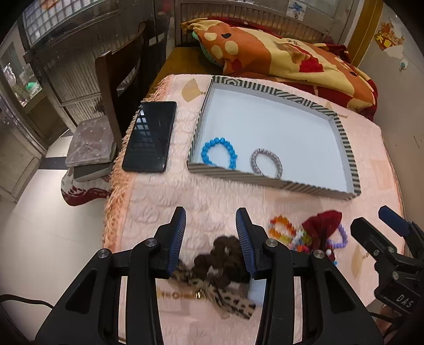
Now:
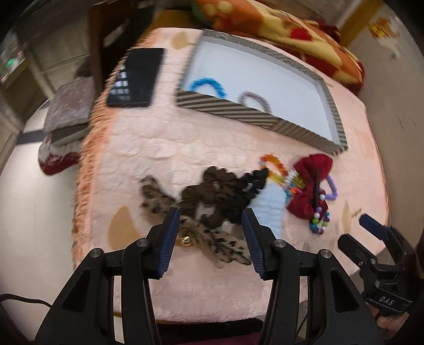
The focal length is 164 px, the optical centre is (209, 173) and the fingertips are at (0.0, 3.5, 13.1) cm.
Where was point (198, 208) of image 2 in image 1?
[209, 271]
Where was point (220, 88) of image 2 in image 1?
[231, 149]
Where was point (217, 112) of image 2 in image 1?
[228, 178]
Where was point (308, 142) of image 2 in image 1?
[320, 194]
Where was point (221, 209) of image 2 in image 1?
[229, 272]
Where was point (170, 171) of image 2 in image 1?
[185, 238]
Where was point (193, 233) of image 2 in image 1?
[203, 290]
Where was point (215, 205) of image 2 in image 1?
[224, 268]
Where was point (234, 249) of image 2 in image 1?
[237, 307]
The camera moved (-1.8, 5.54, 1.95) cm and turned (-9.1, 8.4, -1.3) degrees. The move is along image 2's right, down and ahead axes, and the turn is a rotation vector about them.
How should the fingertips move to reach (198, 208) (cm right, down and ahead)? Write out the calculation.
In image 1: (209, 271)
Lens distortion: too large to triangulate
Depth ≈ 17.7 cm
Right of the camera = (x - centre x) * depth / focal length = (198 - 209) * 17.7 / 164 = -1.2 cm
Down from the camera = (y - centre y) * depth / focal length = (208 - 173) * 17.7 / 164 = 3.8 cm
From the fingertips = (right, down, depth) - fingertips = (-1.2, 3.8, 17.7) - (0.0, 3.5, 13.1) = (-1.2, 0.3, 4.6) cm
Between the fingers? no
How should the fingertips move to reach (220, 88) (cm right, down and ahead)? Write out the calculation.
In image 1: (231, 149)
Lens distortion: too large to triangulate
Depth ≈ 23.4 cm
Right of the camera ≈ 1.6 cm
Down from the camera ≈ -13.4 cm
From the fingertips = (right, down, depth) - fingertips = (1.6, -13.4, 23.4) - (0.0, 3.5, 13.1) = (1.6, -16.9, 10.3) cm
Between the fingers? no
